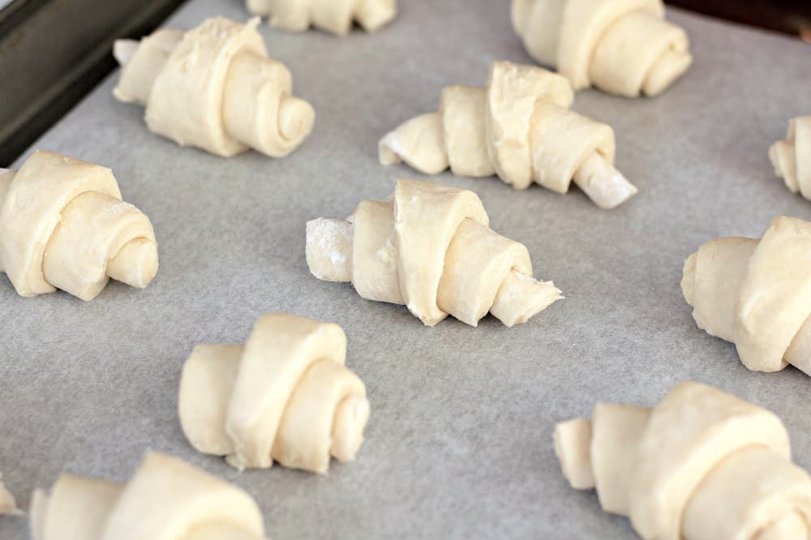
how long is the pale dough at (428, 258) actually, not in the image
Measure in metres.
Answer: 0.100 m
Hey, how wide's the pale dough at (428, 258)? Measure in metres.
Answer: 0.050 m
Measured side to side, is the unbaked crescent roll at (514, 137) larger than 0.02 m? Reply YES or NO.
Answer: YES
